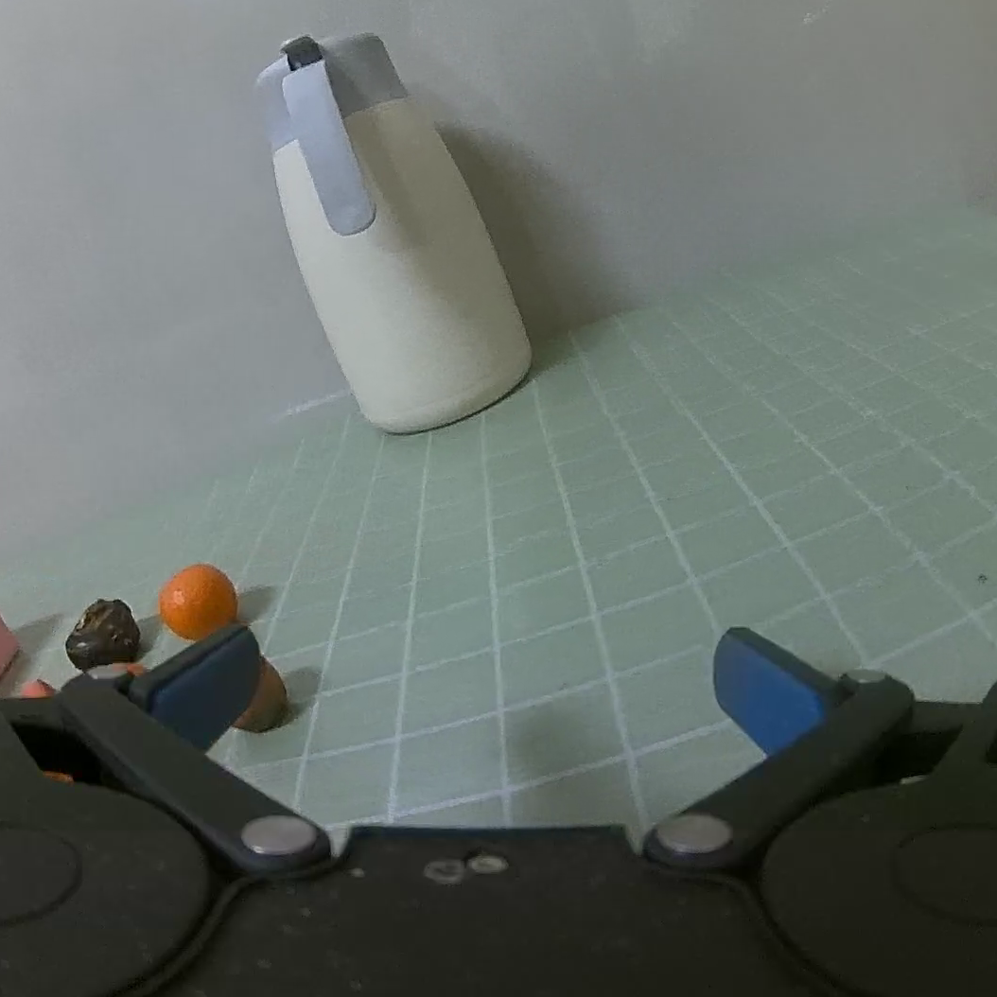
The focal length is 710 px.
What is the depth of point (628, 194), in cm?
51.4
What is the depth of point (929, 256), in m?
0.42
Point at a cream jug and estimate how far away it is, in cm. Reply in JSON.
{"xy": [403, 251], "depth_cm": 40.4}
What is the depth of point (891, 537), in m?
0.21
